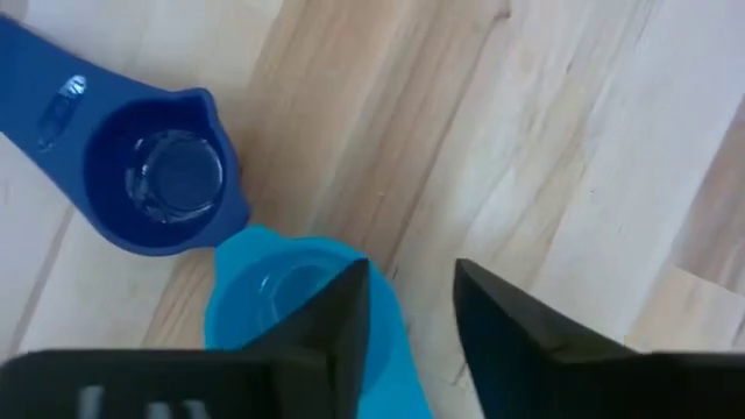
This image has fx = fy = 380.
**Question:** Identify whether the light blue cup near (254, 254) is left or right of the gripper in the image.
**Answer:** Left.

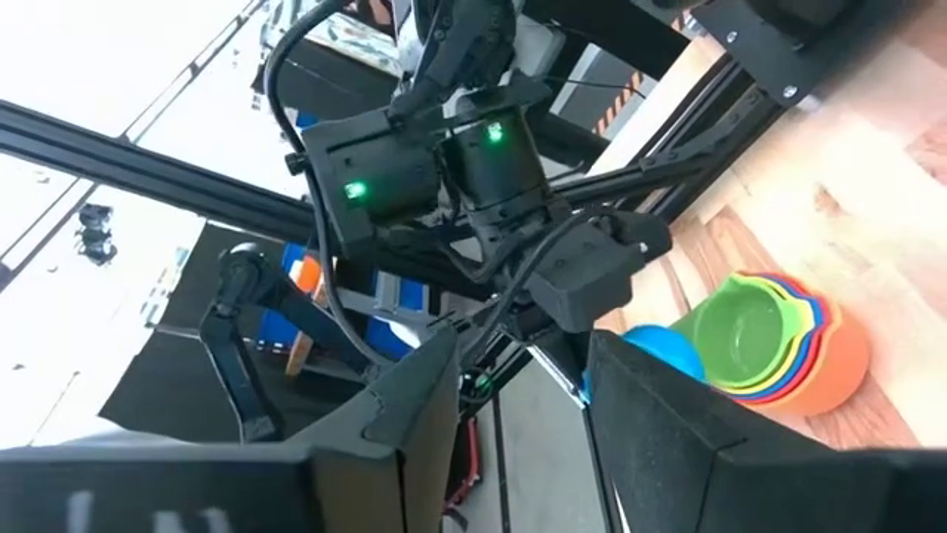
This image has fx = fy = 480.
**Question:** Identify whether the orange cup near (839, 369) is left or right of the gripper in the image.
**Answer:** Right.

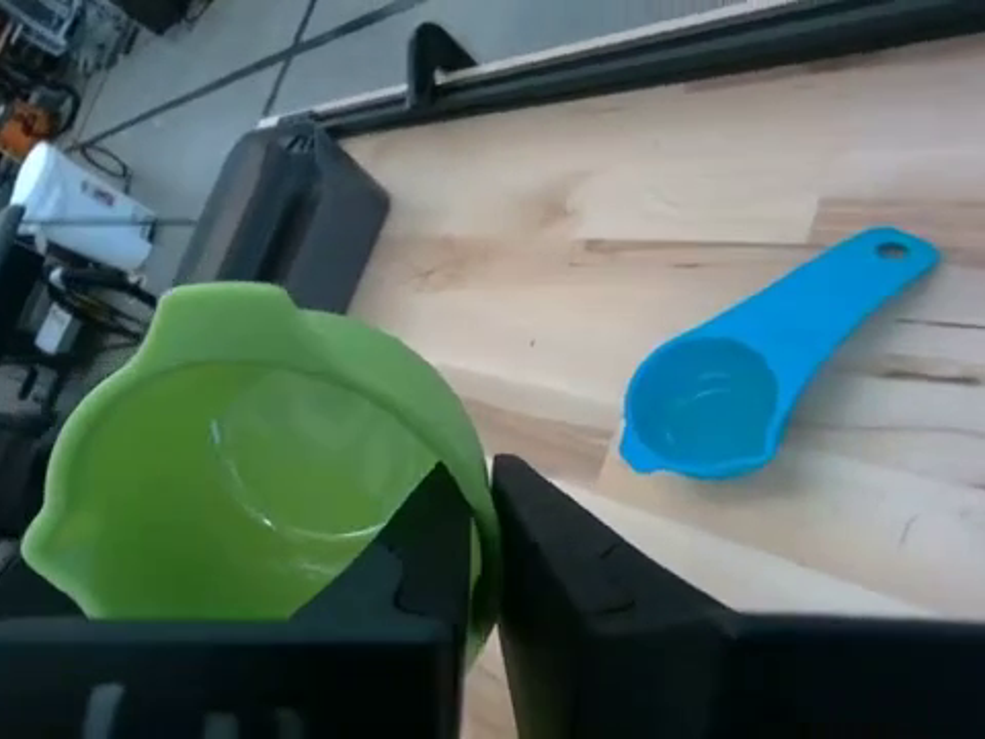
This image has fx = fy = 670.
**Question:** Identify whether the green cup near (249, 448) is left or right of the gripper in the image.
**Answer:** Left.

